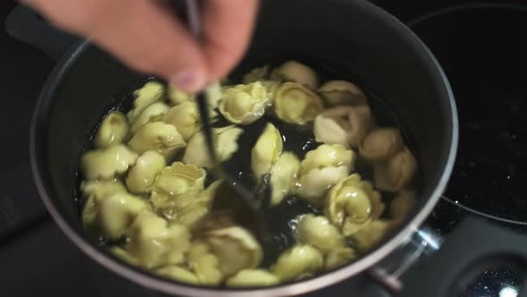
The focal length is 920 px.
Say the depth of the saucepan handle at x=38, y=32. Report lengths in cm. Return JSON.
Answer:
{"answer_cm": 53}
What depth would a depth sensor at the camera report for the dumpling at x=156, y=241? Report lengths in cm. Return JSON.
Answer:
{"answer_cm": 48}
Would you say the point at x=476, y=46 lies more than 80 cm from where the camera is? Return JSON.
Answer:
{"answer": false}
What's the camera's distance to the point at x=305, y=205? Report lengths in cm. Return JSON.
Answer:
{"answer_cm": 52}
